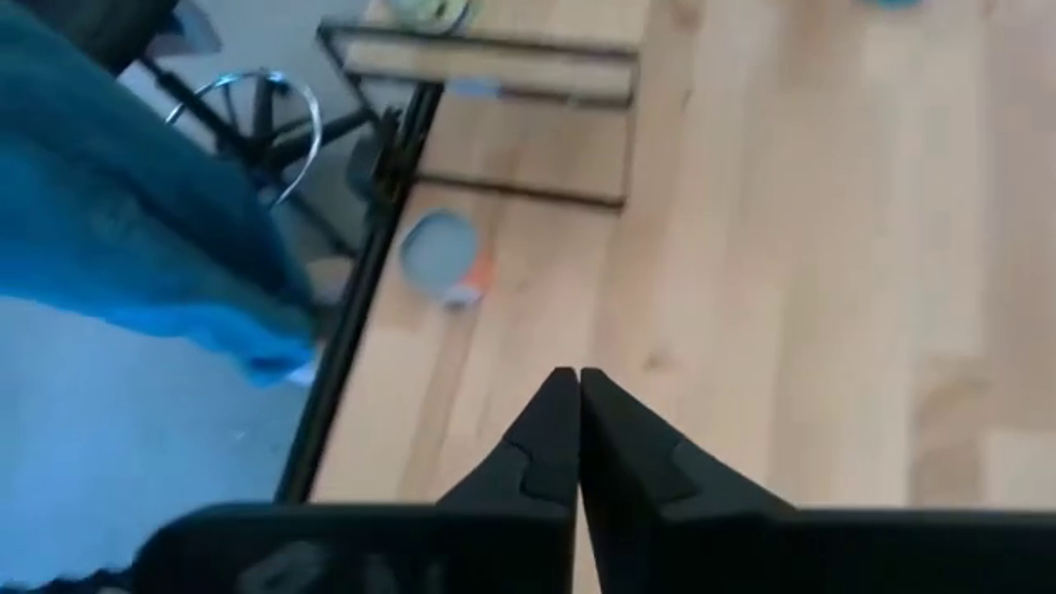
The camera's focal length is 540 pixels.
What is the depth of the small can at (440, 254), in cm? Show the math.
Physical size ≈ 7.7 cm
Edge pixels: (422, 217), (466, 304)
Size in the image = √((466 − 422)² + (304 − 217)²) = 97 px
Depth = focal length × physical size / size in the image = 540 × 7.7 / 97 = 42.9 cm
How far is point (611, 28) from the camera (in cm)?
33.9
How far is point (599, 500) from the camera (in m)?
0.09
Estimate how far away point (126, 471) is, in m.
1.32
